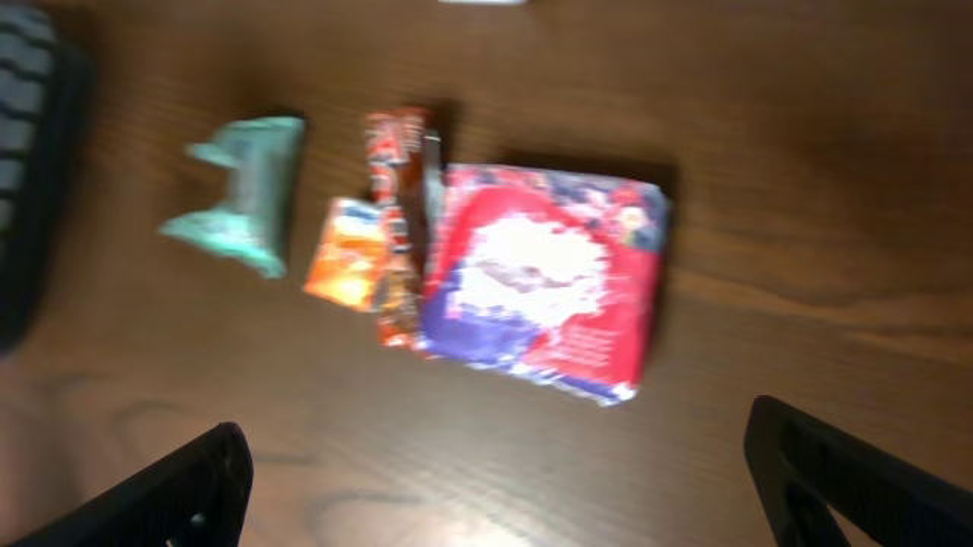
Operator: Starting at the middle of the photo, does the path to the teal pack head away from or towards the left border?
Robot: Towards.
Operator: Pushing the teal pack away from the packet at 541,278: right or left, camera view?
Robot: Left.
